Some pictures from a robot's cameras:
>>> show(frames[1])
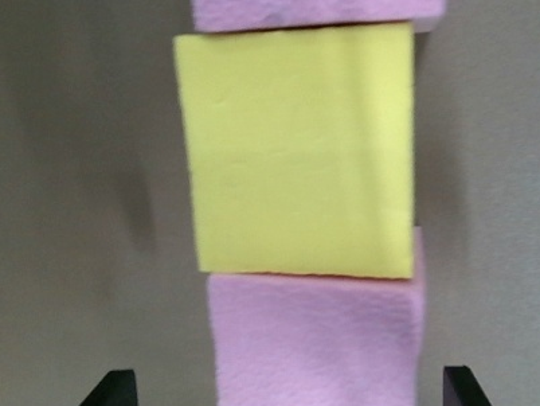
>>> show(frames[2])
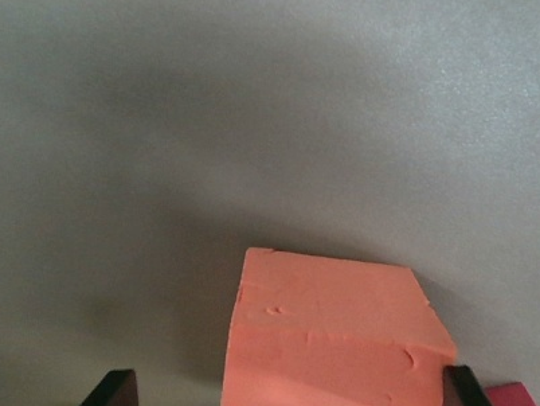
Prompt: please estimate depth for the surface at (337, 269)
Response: 18.1 centimetres.

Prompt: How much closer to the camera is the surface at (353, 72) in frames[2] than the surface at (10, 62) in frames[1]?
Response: 4.0 centimetres.

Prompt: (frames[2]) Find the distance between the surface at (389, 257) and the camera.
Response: 19.1 centimetres.

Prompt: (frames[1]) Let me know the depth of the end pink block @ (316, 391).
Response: 14.3 centimetres.

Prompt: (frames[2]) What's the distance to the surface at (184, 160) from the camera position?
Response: 19.1 centimetres.

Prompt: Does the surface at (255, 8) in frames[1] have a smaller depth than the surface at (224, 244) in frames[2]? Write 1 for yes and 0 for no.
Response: 1

